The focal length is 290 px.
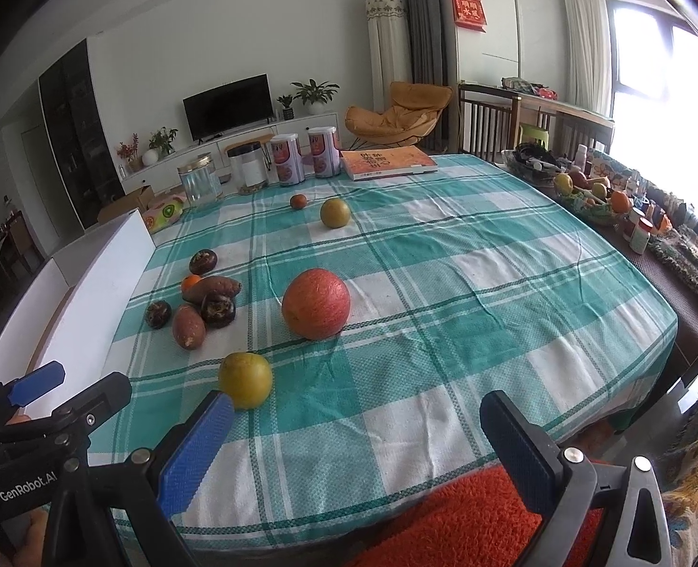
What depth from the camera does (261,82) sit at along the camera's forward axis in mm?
2289

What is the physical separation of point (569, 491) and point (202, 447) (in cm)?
11.2

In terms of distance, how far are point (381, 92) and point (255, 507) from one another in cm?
308.1

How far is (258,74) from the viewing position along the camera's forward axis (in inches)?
88.22

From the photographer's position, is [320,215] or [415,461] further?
[320,215]

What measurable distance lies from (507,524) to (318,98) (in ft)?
10.206

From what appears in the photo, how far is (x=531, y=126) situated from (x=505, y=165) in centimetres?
155.6

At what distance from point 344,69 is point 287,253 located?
291.8cm

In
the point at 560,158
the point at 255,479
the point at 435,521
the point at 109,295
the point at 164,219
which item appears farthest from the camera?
the point at 560,158

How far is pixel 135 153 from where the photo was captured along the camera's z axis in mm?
2291

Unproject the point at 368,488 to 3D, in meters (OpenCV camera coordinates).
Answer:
(0.014, 0.152, 0.178)

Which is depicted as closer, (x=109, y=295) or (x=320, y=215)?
(x=109, y=295)

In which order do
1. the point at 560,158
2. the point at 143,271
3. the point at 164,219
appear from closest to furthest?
the point at 143,271 → the point at 164,219 → the point at 560,158

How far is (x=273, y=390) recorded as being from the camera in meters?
0.252

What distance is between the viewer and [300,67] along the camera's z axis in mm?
2302

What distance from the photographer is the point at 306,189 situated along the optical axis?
0.622 metres

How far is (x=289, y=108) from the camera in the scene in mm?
2508

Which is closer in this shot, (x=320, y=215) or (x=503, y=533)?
(x=503, y=533)

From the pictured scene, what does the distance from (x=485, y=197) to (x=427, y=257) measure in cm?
25.5

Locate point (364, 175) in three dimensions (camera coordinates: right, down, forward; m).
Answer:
(0.032, -0.238, 0.615)

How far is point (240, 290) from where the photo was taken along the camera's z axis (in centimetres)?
35.3

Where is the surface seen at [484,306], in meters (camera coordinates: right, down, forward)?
(0.153, 0.024, 0.304)

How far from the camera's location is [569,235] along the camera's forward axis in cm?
40.8
